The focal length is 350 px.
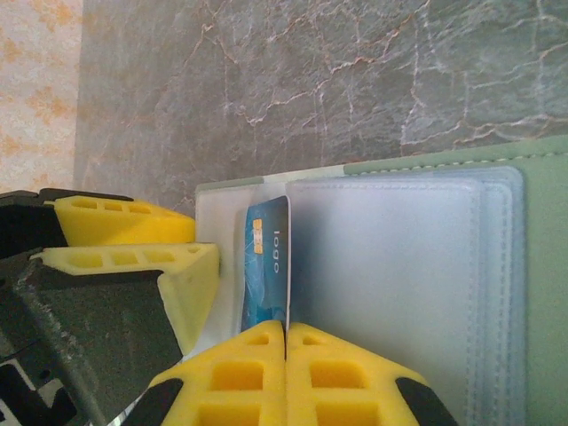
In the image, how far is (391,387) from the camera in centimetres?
6.1

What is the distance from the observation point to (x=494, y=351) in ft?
0.23

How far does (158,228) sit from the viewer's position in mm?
165

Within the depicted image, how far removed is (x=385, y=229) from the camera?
8.9 centimetres

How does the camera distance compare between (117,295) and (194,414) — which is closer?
(194,414)

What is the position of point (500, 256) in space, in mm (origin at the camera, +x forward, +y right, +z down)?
(70, 43, 10)

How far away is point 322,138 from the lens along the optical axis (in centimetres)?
11.1

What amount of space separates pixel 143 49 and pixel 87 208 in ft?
0.55

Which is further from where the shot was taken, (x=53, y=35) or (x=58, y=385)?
(x=53, y=35)

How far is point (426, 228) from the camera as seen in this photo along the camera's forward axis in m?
0.08

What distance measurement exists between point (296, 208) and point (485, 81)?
6.2 centimetres

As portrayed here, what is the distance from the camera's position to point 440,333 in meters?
0.08

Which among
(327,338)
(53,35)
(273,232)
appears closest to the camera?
(327,338)

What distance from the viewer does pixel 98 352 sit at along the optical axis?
0.10 metres

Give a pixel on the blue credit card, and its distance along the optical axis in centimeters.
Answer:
(266, 266), 10.4 centimeters

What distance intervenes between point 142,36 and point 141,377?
0.823 ft

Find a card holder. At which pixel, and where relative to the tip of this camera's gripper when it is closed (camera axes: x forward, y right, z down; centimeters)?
[542, 266], offset (-2.9, 4.8, -2.5)

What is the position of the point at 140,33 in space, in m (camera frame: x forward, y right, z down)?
(0.271, -0.116, -0.139)
